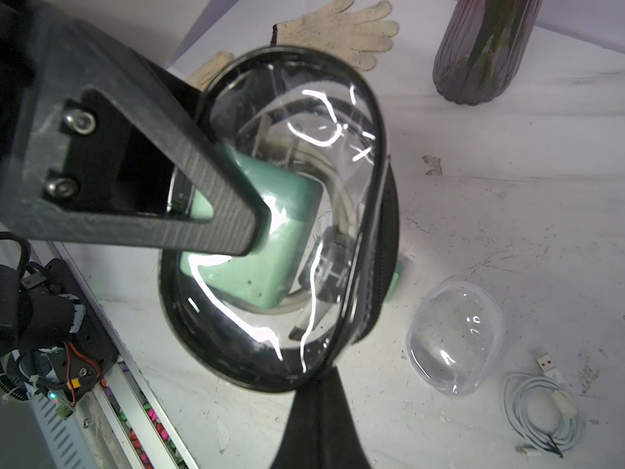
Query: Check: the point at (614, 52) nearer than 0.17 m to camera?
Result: no
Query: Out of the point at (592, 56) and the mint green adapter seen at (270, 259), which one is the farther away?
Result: the point at (592, 56)
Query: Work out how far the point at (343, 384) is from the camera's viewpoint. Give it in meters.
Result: approximately 0.287 m
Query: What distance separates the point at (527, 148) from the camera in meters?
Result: approximately 0.329 m
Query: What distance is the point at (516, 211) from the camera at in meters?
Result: approximately 0.308 m
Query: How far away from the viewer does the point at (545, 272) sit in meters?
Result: approximately 0.283 m
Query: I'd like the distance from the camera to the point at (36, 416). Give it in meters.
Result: approximately 0.344 m
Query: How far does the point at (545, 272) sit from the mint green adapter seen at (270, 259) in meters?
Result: approximately 0.330 m
